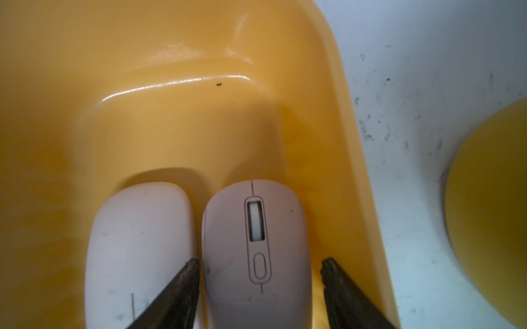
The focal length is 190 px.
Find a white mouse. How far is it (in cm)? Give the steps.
Pixel: (257, 265)
Endpoints: (202, 256), (309, 253)
Size in pixels = sqrt((309 - 202)**2 + (256 - 253)**2) = 107 px
True size ~ 5.3 cm
Depth = focal length * true size / size in pixels = 190 * 5.3 / 107 = 9.4 cm
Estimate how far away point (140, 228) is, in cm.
9.7
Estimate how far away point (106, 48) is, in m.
0.098
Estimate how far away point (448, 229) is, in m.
0.130
